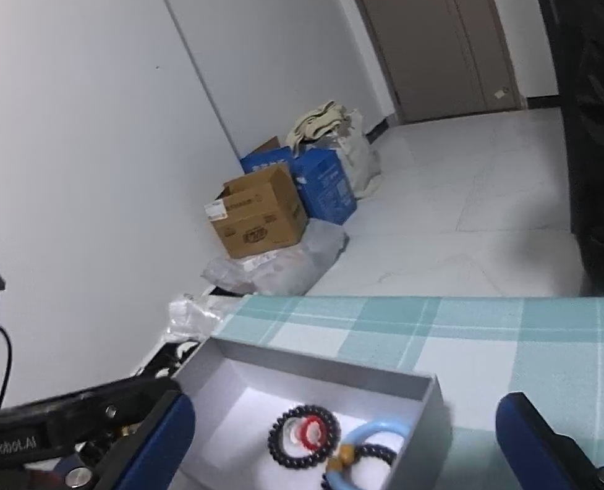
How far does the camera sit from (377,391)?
20.0 cm

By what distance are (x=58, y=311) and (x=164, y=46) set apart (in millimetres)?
924

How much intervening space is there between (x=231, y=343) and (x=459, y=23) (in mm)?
2341

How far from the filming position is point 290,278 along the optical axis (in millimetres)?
1127

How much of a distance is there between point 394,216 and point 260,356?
3.948ft

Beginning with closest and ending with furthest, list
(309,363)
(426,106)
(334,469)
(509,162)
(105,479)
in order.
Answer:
(105,479), (334,469), (309,363), (509,162), (426,106)

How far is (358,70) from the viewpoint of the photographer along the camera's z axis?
2238 mm

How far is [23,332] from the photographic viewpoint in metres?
0.80

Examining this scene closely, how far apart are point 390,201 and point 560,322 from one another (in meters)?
1.32

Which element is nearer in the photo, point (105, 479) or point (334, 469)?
point (105, 479)

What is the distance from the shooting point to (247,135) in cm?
148.0

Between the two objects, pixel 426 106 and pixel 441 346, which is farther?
pixel 426 106

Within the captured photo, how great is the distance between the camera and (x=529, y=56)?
1748 mm

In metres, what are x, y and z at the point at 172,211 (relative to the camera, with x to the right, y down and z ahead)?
(-0.427, -0.117, 1.203)

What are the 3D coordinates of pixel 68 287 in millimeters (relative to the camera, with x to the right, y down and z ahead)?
(-656, 99, 919)

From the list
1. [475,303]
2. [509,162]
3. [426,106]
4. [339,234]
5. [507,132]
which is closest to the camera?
[475,303]

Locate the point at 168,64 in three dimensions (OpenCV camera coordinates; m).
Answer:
(-0.477, -0.634, 1.172)

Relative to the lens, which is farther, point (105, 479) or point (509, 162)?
point (509, 162)

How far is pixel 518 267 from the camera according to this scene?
2.900 ft

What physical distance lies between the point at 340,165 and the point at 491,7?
1.43 m

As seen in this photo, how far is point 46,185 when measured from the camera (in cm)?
87.1

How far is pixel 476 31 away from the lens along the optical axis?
72.28 inches

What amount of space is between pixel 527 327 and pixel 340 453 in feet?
0.52
